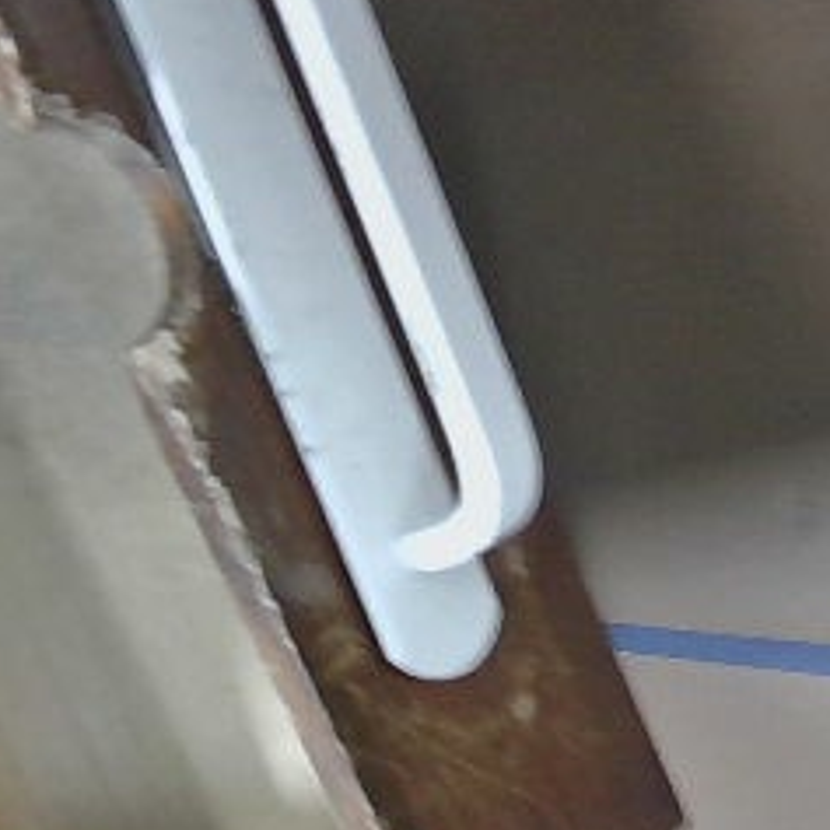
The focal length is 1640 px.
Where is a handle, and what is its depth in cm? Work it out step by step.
Location: (418, 523)
Opposite edges: (184, 171), (396, 87)
Apparent size = √((396 - 184)² + (171 - 87)²) = 228 px
Actual size ≈ 3.6 cm
Depth = focal length · actual size / apparent size = 1640 · 3.6 / 228 = 25.9 cm
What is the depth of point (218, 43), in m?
0.26
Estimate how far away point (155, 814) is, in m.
0.40
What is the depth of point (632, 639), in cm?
48.9
